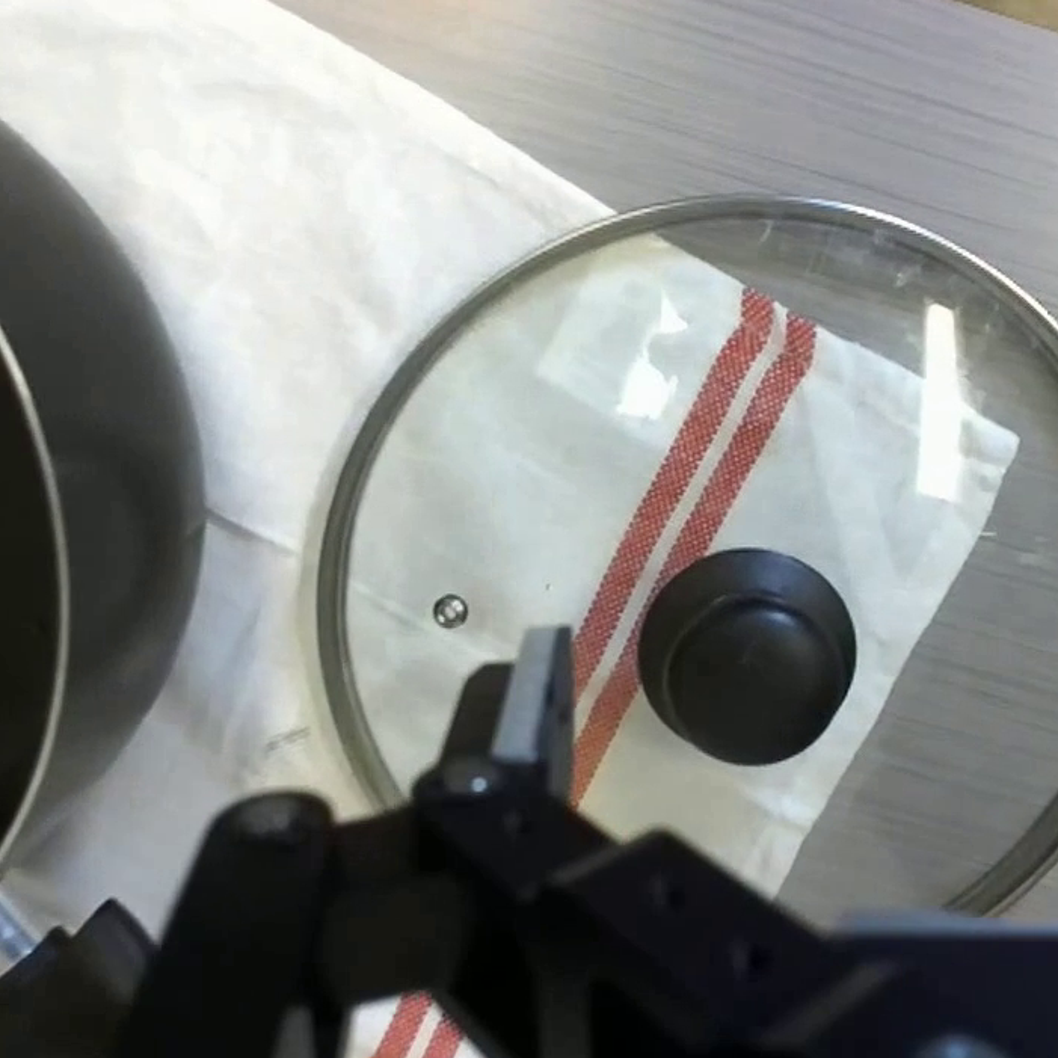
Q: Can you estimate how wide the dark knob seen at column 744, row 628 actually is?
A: About 56 millimeters.
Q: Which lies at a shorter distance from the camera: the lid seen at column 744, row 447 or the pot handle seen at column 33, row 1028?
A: Looks like the pot handle.
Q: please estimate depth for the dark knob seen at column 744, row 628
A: Around 280 millimeters.
